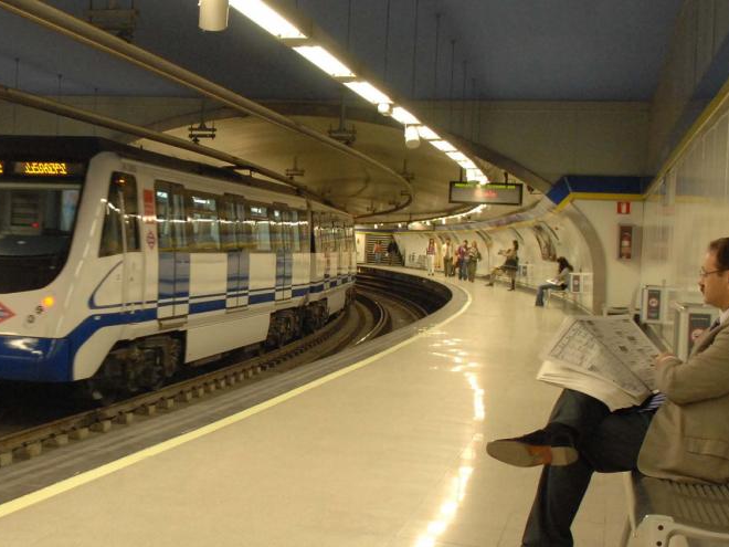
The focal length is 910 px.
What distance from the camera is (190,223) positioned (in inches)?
442

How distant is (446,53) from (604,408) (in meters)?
11.5

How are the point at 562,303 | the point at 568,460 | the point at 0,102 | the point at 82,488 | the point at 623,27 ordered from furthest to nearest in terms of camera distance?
the point at 562,303
the point at 0,102
the point at 623,27
the point at 82,488
the point at 568,460

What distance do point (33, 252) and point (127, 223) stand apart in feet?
3.41

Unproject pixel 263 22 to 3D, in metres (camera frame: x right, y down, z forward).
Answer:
(-0.80, -1.97, 7.14)

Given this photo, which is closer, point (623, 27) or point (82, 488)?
point (82, 488)

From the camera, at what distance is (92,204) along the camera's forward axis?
9177 millimetres

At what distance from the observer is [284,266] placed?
1549 cm

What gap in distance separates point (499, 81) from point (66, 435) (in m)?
11.2

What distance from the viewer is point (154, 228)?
33.4ft

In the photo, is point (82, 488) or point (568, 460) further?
point (82, 488)

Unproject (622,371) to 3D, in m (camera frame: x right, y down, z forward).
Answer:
(1.10, 0.42, 3.90)

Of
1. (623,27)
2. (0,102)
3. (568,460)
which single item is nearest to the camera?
(568,460)

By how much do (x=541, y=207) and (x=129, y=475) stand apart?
2063 cm

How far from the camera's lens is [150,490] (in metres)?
5.06

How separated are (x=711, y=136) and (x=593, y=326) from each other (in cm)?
525

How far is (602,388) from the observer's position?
376cm

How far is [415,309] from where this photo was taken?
3670 centimetres

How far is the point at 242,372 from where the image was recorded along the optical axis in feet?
43.7

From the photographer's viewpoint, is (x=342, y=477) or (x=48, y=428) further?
(x=48, y=428)

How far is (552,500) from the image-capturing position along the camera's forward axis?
149 inches

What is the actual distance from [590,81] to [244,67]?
6247mm

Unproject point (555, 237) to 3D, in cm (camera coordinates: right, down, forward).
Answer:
(602, -115, 2883)
